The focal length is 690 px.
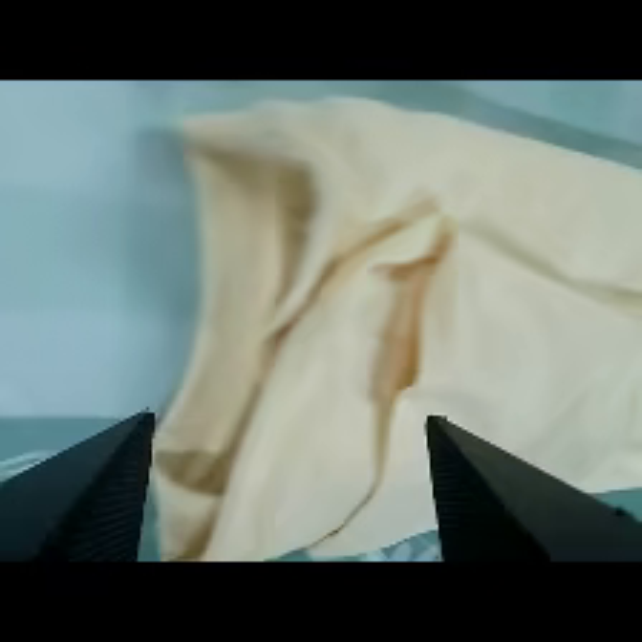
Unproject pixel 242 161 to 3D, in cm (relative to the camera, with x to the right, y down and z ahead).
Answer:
(-1.9, -5.7, 23.2)

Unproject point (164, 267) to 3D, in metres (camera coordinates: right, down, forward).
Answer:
(-0.046, -0.022, 0.235)

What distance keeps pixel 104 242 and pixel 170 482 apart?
10.1 cm

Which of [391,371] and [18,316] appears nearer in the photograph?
[18,316]

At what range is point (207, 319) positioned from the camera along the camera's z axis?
0.249 meters

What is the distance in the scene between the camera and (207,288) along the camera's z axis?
0.244 meters

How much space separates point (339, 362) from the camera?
0.940ft

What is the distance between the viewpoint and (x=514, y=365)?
13.33 inches

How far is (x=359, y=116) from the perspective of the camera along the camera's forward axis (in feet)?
0.791

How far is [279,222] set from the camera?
24.7 centimetres

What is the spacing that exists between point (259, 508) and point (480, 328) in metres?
0.128

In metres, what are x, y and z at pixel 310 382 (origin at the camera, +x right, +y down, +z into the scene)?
(0.005, 0.021, 0.284)

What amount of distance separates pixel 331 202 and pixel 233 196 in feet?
0.122

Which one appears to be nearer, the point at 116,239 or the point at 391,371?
the point at 116,239

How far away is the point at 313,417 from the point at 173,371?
0.070m

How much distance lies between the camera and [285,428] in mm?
288

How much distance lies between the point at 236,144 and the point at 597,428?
28.0 centimetres

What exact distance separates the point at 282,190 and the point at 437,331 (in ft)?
0.337

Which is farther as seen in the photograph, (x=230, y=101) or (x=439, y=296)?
(x=439, y=296)

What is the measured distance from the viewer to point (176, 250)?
23.5 cm

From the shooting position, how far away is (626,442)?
0.415m
